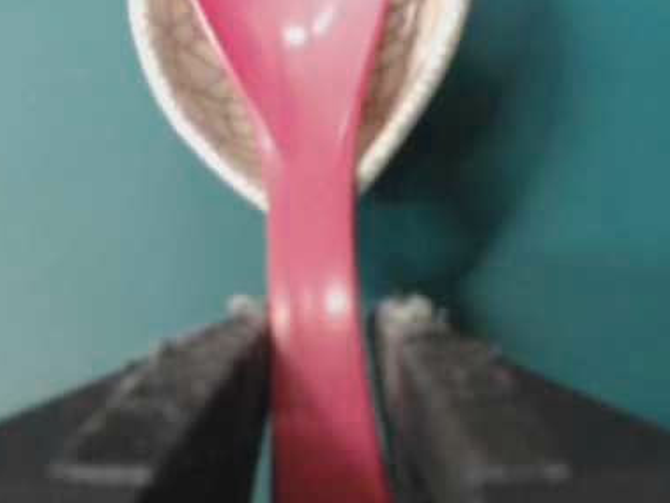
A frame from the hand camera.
Question: Depth of the speckled dish at x=421, y=39 from the viewer?
Answer: 20.0 cm

Question: Are the camera and the surface at x=520, y=0 more than 50 cm apart?
Answer: Nope

Question: Tell me the distance from the camera to the surface at x=91, y=325.
Answer: 20.9 cm

